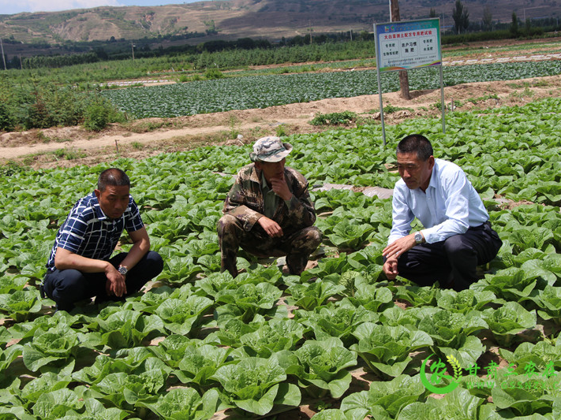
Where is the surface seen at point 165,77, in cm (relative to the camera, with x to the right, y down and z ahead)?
(-1136, -1308, 4856)

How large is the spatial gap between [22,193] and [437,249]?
6.88 meters

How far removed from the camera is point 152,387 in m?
2.73

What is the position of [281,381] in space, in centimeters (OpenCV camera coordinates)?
(0, 98, 278)

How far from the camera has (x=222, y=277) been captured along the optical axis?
401 centimetres

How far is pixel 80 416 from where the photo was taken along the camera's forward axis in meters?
2.50

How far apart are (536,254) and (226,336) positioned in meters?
2.42

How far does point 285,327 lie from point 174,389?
2.60 feet

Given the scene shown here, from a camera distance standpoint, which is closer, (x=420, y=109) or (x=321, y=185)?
(x=321, y=185)

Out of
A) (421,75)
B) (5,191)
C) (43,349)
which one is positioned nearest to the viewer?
(43,349)

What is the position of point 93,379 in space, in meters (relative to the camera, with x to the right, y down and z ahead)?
(-1.12, 1.01, 2.95)

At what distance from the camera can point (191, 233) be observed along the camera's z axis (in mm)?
5384

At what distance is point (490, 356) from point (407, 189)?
4.34 ft

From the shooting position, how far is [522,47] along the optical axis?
4600 cm

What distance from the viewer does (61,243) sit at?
12.1 ft

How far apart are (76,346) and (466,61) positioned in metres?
39.9

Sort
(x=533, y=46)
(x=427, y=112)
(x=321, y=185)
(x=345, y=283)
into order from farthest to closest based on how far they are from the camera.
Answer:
(x=533, y=46) → (x=427, y=112) → (x=321, y=185) → (x=345, y=283)

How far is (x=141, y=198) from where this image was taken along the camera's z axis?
275 inches

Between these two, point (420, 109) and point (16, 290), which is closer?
point (16, 290)

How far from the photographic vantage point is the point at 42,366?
3195mm

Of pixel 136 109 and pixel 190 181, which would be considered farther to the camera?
pixel 136 109

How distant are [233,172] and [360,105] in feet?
39.0

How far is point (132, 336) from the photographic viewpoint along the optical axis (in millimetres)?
3296
